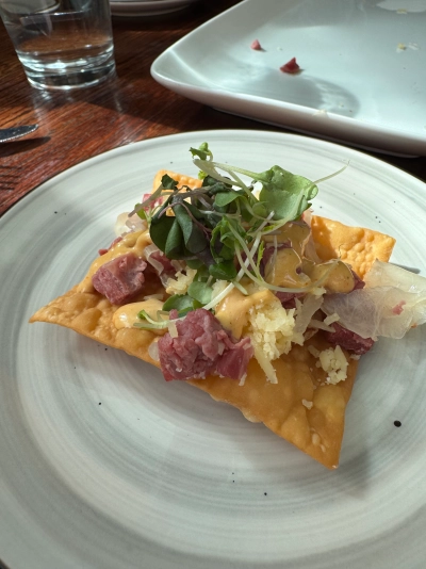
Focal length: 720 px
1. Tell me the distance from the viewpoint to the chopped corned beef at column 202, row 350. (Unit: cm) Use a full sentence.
The camera depth at the chopped corned beef at column 202, row 350 is 21.7 cm.
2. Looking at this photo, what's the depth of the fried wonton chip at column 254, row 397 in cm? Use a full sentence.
The fried wonton chip at column 254, row 397 appears at a camera distance of 21.9 cm.
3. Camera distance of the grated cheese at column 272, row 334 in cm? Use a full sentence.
The camera depth at the grated cheese at column 272, row 334 is 22.0 cm.
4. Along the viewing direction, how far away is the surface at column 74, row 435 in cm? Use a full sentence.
The camera depth at the surface at column 74, row 435 is 21.7 cm.
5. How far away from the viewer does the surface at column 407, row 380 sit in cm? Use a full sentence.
The distance between the lens and the surface at column 407, row 380 is 22.8 cm.
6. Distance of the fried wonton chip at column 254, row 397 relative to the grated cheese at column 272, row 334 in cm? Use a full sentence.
Going straight from the grated cheese at column 272, row 334 to the fried wonton chip at column 254, row 397 covers 2.0 cm.
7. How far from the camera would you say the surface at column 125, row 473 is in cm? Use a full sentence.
The surface at column 125, row 473 is at a depth of 20.9 cm.
